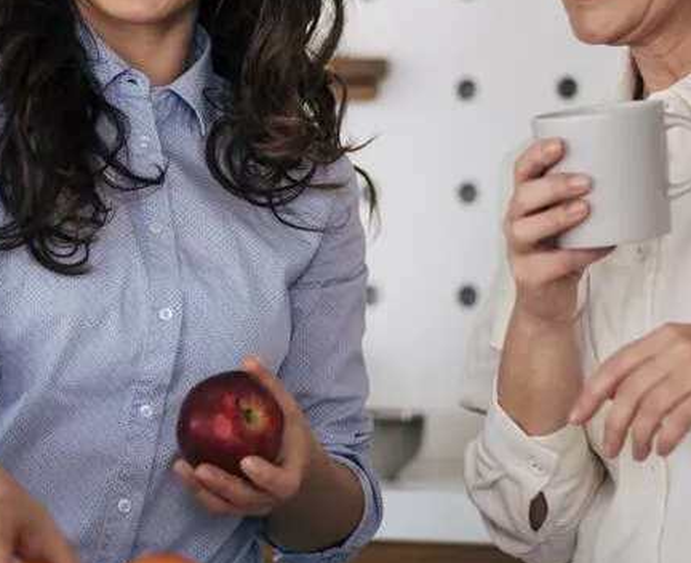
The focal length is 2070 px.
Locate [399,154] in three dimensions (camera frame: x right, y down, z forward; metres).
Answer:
(0.08, -0.19, 3.14)

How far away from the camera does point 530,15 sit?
3060 mm

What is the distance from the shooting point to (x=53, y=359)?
163cm

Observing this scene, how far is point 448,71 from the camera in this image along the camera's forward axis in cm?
311

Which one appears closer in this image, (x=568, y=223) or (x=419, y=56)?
(x=568, y=223)

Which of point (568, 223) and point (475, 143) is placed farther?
point (475, 143)

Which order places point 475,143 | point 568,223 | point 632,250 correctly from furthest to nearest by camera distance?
point 475,143, point 632,250, point 568,223

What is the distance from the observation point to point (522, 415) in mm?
1737

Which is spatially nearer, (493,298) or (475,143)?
(493,298)

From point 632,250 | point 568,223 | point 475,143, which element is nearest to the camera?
point 568,223

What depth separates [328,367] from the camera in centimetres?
180

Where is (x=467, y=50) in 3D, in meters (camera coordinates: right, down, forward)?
(0.18, -0.35, 3.10)

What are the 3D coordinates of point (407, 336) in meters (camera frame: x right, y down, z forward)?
(0.09, 0.08, 3.15)

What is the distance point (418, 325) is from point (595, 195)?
1.64 meters

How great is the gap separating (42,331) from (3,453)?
11cm

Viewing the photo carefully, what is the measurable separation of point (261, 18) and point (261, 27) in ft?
0.04

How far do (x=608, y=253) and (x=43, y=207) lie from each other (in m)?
0.44

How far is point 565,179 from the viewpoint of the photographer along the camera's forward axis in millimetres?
1510

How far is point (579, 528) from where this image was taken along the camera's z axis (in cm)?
180

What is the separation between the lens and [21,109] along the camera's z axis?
165 centimetres

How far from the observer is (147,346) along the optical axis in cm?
166

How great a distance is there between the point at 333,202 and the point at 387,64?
1319 mm

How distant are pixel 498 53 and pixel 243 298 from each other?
145 centimetres
